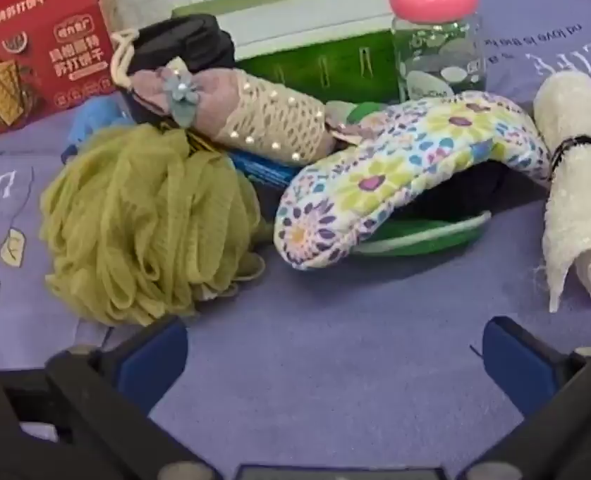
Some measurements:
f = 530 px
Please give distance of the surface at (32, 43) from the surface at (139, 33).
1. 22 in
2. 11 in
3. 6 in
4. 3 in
2

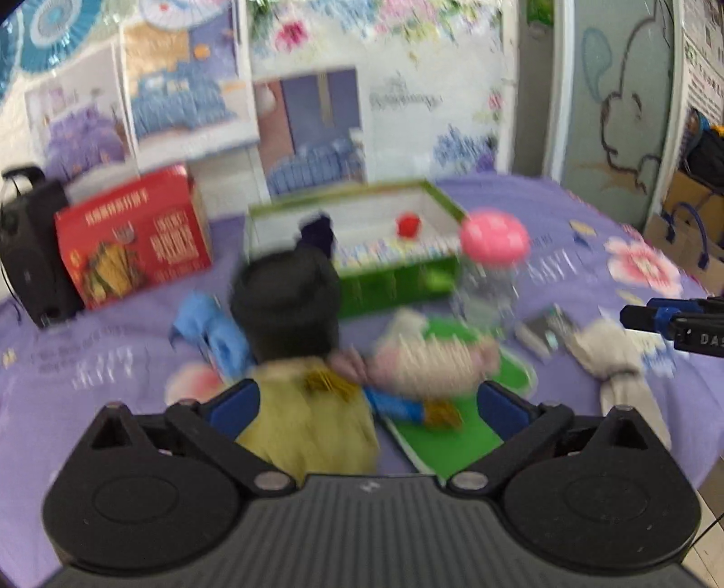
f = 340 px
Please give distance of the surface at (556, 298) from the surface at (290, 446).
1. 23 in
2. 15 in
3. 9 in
2

